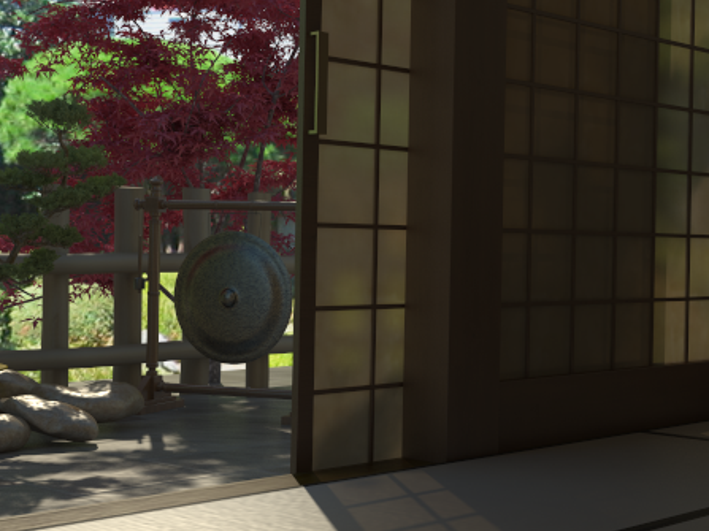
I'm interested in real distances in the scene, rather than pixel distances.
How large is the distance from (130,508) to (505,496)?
3.17 ft

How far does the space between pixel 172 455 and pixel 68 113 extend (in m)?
1.42

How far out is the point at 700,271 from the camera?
5552 millimetres

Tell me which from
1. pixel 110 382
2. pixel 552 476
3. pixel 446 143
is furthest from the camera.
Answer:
pixel 110 382

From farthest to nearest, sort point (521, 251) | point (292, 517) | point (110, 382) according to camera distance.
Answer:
point (110, 382) → point (521, 251) → point (292, 517)

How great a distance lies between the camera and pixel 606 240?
5.09 m

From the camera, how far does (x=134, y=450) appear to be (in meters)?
5.26

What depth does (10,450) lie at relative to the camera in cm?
523

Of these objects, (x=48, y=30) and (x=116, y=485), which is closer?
(x=116, y=485)

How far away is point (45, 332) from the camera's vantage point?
665 centimetres

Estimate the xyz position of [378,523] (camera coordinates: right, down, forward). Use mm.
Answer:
(59, 617, 3385)

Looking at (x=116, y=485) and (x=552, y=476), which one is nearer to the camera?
(x=552, y=476)

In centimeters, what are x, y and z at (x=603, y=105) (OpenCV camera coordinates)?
(91, -58, 505)

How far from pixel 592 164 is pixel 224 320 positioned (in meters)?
2.02

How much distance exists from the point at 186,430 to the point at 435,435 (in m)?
1.72

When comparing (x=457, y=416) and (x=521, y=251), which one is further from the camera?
(x=521, y=251)

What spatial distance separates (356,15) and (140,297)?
9.77 feet

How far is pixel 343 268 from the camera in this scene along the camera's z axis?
430 cm

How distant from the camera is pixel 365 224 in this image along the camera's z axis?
172 inches

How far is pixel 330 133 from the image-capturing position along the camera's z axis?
425 centimetres

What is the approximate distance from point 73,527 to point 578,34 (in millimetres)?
2563

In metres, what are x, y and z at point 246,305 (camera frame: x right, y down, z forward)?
(-0.47, 0.17, 6.25)

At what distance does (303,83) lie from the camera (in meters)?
4.16
